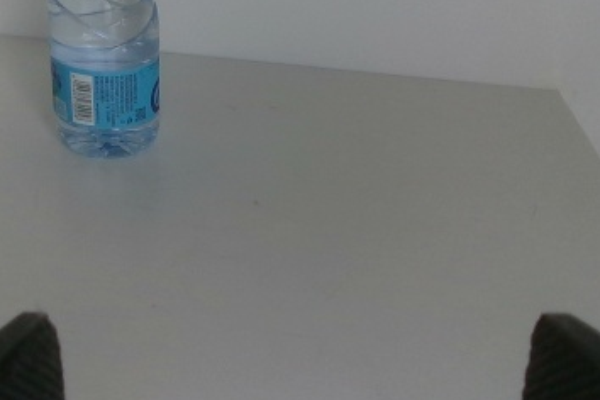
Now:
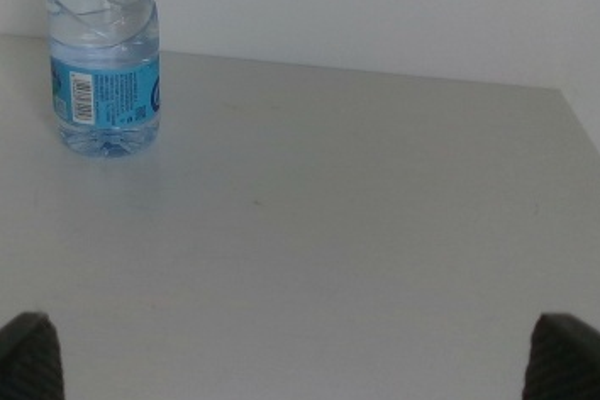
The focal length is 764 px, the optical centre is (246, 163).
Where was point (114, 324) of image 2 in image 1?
[114, 324]
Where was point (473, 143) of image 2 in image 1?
[473, 144]
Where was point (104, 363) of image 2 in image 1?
[104, 363]
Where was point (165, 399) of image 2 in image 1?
[165, 398]
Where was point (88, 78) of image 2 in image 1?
[89, 80]
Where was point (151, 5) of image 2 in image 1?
[152, 7]
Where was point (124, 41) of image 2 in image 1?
[125, 43]
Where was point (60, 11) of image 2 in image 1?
[60, 11]
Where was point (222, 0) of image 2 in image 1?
[222, 2]
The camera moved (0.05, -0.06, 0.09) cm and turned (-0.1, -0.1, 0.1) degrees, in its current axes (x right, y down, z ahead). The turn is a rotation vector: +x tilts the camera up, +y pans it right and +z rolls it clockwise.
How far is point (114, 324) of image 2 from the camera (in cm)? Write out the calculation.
In image 1: (114, 324)
Lens distortion: small
Without the rotation = (114, 324) rotated by (0.1, 0.1, -0.1) degrees = (116, 323)
Disparity in x = 116 - 114 = 2 px, too small to triangulate
Estimated depth ≈ 35.7 cm
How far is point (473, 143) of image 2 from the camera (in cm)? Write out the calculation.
In image 1: (473, 144)
Lens distortion: small
Without the rotation = (473, 144) rotated by (0.1, 0.1, -0.1) degrees = (474, 142)
Disparity in x = 474 - 473 = 1 px, too small to triangulate
Estimated depth ≈ 55.7 cm
